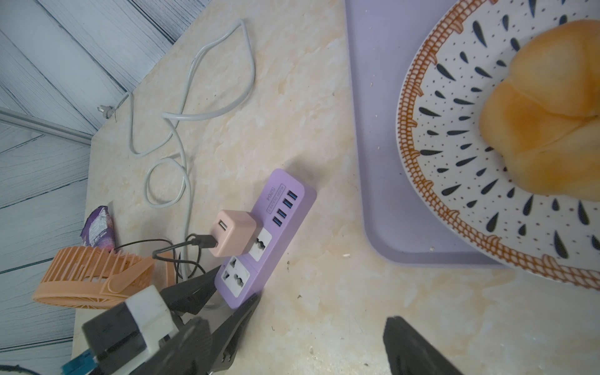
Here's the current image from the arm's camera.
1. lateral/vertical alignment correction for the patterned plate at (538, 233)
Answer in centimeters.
Right by 15.1 cm / up by 1.0 cm
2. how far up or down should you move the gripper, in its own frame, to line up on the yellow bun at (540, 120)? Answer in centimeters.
Up by 7.0 cm
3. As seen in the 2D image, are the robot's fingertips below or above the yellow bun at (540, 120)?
Below
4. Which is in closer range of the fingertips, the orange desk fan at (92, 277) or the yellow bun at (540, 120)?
The yellow bun
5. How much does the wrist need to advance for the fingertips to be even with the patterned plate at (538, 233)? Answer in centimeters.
4.7 cm
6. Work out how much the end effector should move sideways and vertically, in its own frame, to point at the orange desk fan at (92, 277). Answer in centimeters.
Left by 27.7 cm / down by 13.0 cm
